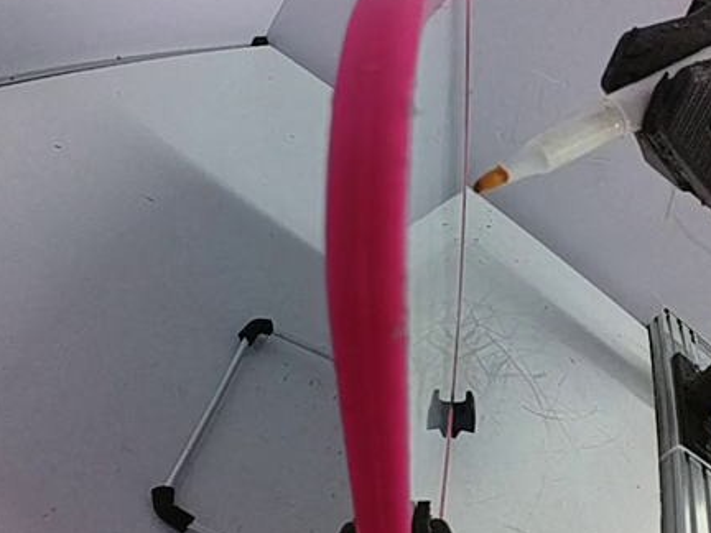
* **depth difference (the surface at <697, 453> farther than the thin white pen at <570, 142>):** 40.3 cm.
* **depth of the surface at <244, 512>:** 27.5 cm.
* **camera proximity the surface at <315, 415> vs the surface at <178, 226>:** The surface at <315, 415>.
